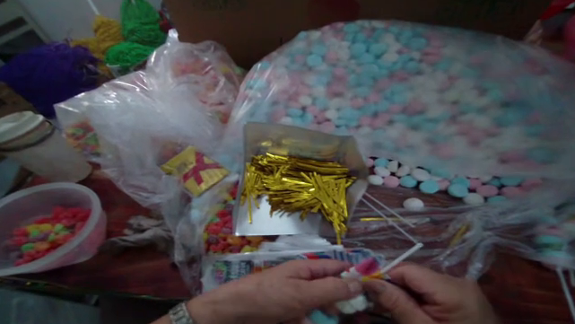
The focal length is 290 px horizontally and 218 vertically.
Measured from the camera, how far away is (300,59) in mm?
492

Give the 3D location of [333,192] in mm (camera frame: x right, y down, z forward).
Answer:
(68, 60, 425)

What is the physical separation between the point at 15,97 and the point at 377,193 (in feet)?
6.149

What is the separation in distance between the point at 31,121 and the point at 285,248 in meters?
0.416

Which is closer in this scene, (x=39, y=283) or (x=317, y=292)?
(x=317, y=292)

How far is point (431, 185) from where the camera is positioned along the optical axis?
438 millimetres

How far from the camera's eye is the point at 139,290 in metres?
0.341

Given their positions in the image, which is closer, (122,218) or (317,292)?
(317,292)

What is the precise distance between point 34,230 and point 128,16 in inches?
72.75

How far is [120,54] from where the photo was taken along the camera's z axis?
163.3 centimetres

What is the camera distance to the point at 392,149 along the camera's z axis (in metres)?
0.482

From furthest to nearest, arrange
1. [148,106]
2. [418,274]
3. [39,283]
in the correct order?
[148,106] > [39,283] > [418,274]

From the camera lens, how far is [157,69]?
1.556 feet

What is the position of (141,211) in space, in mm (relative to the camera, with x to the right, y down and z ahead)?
(-226, 103, 434)

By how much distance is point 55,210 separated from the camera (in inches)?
16.26

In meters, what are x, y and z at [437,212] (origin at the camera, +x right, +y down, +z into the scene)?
(0.210, 0.094, 0.404)

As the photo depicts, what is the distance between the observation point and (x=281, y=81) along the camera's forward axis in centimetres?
46.8

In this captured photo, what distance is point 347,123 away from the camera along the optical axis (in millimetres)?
498

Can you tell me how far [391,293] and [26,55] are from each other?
8.032ft

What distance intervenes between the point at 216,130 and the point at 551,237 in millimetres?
487

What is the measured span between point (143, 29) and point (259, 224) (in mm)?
1865

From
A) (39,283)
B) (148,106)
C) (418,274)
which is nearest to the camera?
(418,274)

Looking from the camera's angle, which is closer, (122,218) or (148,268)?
(148,268)
